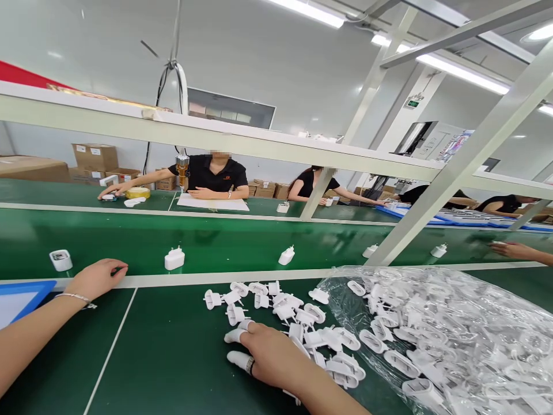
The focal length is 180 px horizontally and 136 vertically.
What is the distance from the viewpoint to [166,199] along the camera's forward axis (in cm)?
91.5

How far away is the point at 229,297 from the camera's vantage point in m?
0.392

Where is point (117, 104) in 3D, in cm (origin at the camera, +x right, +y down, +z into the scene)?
(-22.4, -19.4, 22.6)

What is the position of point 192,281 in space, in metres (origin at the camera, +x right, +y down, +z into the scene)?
(-0.206, 0.240, 0.421)

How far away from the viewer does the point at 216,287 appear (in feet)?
1.354

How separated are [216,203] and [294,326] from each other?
0.800 m

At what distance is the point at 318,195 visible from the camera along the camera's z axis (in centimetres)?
95.6

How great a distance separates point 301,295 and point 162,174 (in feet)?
3.774

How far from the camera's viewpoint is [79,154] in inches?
103.64

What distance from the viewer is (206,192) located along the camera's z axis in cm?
103.0

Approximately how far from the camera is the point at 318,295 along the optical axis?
0.469 metres

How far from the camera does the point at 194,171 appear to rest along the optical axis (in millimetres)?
1210

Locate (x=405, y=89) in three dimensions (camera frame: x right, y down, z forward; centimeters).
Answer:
(243.8, -301.3, 403.9)

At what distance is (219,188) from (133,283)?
1.001m

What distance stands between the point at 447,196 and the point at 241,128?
559 mm

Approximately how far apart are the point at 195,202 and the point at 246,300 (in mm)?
706

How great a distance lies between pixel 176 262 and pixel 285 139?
45.9 cm

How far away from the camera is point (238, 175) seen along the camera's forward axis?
4.107ft
